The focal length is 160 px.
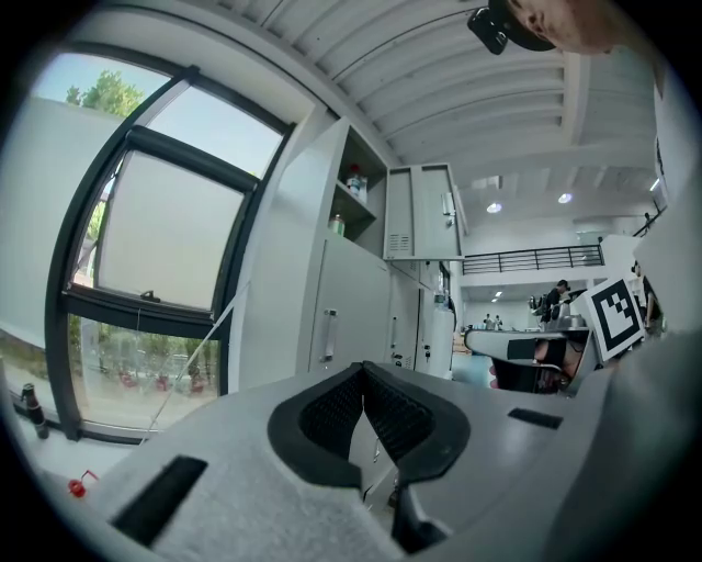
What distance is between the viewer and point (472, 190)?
409.0 cm

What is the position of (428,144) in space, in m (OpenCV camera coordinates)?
(0.745, -1.390, 1.321)

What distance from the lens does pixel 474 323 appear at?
5113 mm

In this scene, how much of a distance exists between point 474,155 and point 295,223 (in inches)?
75.60

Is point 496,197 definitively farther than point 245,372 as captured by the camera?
Yes

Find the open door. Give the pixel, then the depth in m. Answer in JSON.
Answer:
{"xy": [422, 214], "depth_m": 0.533}

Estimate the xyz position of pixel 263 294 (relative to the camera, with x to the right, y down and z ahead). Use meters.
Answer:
(-0.264, 0.040, 0.443)

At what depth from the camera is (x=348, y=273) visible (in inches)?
15.47

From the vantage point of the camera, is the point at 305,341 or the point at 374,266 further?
the point at 374,266

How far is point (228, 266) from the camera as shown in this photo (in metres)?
0.723

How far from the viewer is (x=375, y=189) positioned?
668 millimetres

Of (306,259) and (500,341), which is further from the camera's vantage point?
(306,259)

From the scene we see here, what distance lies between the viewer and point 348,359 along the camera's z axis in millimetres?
372

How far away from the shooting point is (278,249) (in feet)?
1.449

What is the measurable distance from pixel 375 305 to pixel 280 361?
0.287 meters

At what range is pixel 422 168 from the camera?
57.2cm

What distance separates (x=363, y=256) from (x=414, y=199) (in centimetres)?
31.8

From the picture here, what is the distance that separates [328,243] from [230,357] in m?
0.746
